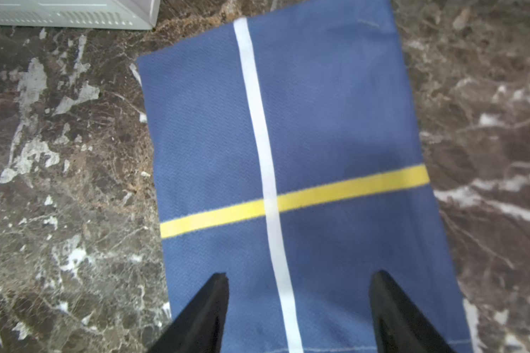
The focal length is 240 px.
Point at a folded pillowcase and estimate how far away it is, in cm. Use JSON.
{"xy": [326, 115], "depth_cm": 13.9}
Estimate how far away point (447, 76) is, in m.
0.14
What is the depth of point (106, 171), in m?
0.18
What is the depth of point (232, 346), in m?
0.14
